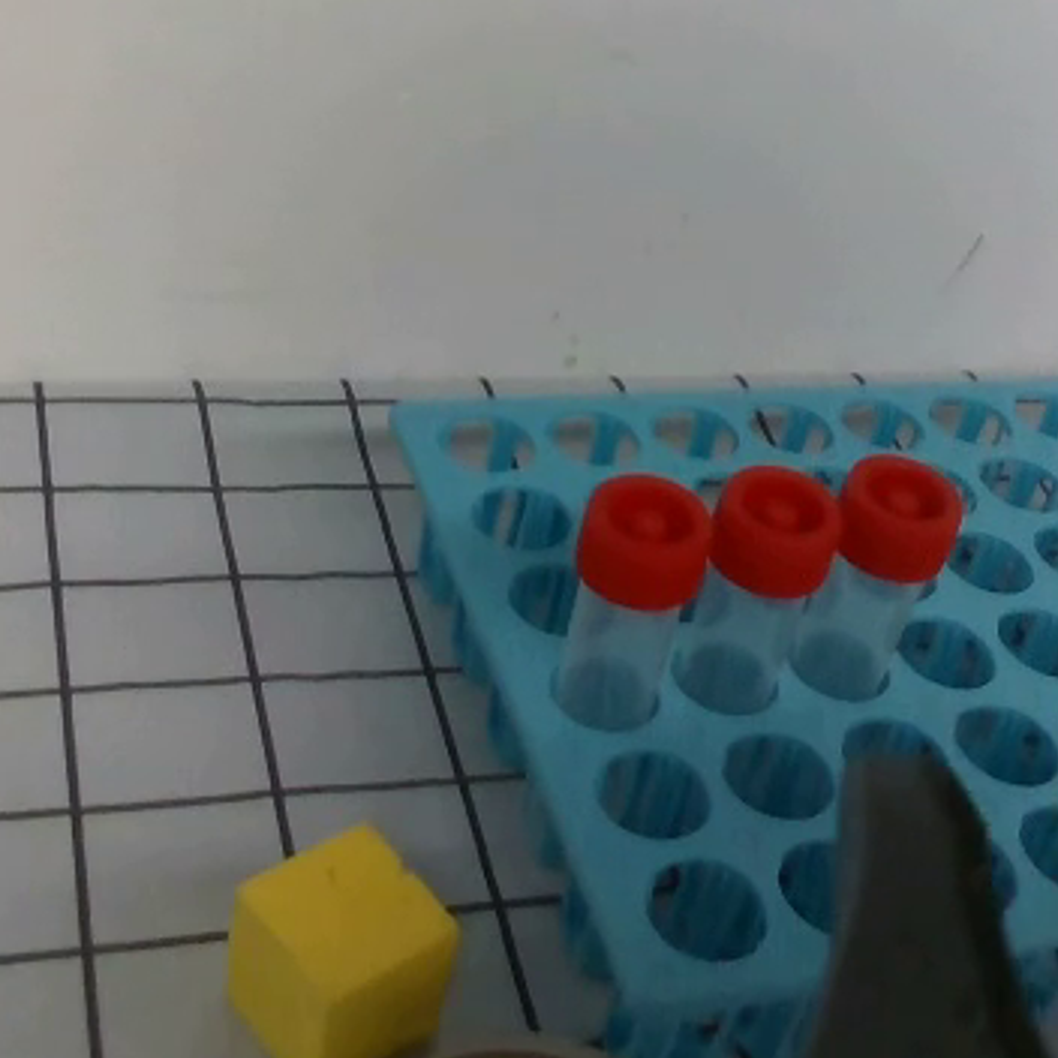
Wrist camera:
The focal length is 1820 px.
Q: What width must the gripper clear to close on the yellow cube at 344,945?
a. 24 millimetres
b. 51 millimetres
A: b
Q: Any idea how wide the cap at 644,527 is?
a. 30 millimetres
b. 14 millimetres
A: a
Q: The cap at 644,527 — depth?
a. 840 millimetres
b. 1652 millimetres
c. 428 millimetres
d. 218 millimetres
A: c
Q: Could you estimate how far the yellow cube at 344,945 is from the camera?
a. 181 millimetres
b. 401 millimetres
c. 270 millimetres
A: b
